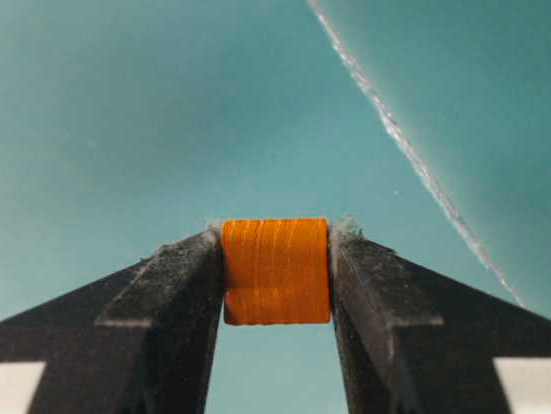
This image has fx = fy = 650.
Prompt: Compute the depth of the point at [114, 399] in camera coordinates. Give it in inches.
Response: Approx. 3.0in

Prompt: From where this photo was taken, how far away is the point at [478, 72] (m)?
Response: Approx. 0.297m

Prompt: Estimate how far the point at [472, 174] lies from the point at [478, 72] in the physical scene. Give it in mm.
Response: Approx. 47mm

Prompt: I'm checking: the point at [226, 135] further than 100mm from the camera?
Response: Yes

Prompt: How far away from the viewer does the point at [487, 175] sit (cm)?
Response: Approx. 29.7cm

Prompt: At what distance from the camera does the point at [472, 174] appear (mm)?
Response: Approx. 298mm

